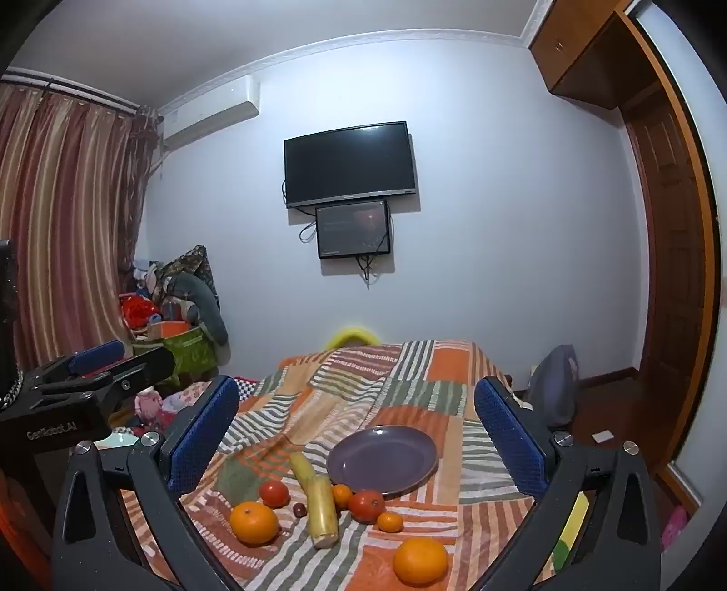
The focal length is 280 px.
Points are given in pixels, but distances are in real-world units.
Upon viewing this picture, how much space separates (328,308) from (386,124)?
3.642 ft

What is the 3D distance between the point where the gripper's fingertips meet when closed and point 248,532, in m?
0.313

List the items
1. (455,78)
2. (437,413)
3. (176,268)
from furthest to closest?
(176,268) > (455,78) > (437,413)

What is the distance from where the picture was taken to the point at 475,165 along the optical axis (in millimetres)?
1346

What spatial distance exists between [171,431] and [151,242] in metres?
2.402

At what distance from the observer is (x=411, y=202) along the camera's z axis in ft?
4.746

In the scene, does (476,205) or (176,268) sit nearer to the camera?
(476,205)

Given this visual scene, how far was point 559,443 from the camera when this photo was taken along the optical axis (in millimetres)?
63

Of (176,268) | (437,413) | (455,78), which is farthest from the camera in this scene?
(176,268)

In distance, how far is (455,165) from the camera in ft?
4.488

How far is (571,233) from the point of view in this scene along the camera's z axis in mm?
1286

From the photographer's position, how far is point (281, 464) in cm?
45.1

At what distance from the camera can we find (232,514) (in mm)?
268

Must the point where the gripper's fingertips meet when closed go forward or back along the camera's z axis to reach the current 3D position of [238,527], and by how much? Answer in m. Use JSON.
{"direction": "forward", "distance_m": 0.121}

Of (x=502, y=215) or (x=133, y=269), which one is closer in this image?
(x=502, y=215)

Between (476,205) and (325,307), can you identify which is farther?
(325,307)

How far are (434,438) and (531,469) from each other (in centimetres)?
48.0

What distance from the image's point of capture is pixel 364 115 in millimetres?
1407

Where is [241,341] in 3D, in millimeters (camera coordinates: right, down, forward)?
(-760, 264, 1759)

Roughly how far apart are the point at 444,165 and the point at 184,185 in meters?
1.789

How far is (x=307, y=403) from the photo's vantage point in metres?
0.647

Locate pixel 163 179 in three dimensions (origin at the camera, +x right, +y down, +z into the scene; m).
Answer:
(-1.540, -0.980, 1.709)

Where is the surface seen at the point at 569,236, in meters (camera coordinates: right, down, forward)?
(1.280, -0.392, 1.293)

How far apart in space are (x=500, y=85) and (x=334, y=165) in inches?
48.43

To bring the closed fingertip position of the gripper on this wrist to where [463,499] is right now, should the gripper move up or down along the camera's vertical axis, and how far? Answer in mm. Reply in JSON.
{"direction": "down", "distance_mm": 257}

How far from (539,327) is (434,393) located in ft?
3.904

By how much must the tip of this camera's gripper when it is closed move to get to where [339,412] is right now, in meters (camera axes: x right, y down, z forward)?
(-0.040, 0.230, 0.510)
